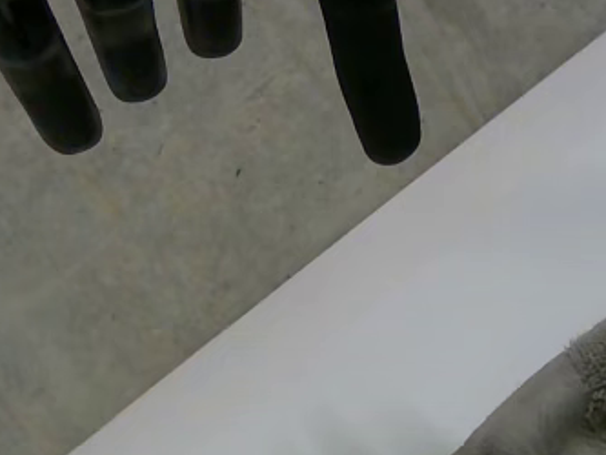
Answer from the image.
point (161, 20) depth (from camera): 58.0 cm
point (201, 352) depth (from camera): 61.2 cm
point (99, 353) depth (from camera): 59.9 cm
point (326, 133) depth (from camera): 62.7 cm
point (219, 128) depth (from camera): 60.3 cm
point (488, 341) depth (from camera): 33.9 cm
